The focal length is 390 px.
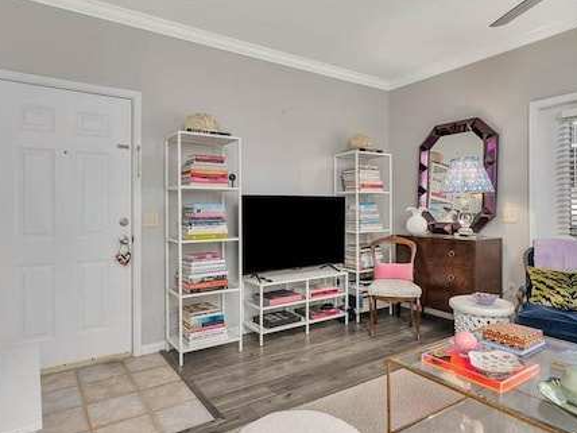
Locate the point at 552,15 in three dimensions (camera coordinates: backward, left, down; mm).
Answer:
(-3074, -2069, -1570)

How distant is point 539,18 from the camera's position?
3.13 metres

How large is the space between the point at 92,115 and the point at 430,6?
2659mm

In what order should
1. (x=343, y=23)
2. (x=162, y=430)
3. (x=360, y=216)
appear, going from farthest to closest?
(x=360, y=216), (x=343, y=23), (x=162, y=430)

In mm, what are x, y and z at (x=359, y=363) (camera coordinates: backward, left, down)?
(-2857, -532, 1105)

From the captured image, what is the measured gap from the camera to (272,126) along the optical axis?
377cm

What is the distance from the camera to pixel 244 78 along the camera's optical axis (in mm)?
3604

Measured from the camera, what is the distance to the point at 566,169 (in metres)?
3.26

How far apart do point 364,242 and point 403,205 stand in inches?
24.6

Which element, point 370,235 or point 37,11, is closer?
point 37,11

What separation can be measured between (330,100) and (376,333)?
2.44 m

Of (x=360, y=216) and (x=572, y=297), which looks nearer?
(x=572, y=297)

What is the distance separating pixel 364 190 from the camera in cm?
398

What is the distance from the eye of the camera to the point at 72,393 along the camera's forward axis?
2.45 meters

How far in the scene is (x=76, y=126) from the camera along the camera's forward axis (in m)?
2.88

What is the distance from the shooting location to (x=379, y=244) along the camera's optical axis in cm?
431

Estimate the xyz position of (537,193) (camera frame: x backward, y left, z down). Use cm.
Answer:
(-335, -217, -19)

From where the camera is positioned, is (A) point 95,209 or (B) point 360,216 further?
(B) point 360,216

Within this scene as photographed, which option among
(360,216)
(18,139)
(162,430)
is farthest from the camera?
(360,216)

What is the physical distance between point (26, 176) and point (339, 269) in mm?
2766

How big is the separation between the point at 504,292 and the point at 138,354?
3273 millimetres

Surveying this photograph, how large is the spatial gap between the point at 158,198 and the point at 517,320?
9.65ft

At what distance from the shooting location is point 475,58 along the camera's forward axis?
3.75m
